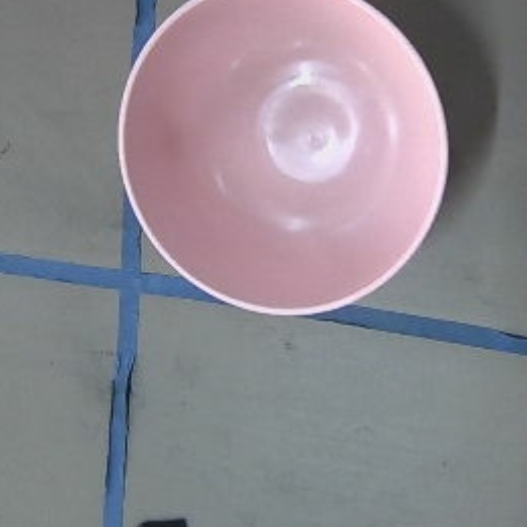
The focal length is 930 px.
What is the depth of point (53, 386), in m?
0.468
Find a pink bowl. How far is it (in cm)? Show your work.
Pixel: (283, 138)
Opposite edges: (120, 145), (445, 145)
Size in pixels = 445 - 120 = 325 px
Real size ≈ 13.4 cm
Distance from the camera = focal length · real size / size in pixels = 930 · 13.4 / 325 = 38.3 cm
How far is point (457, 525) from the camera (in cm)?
44.4
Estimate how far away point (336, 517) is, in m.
0.454
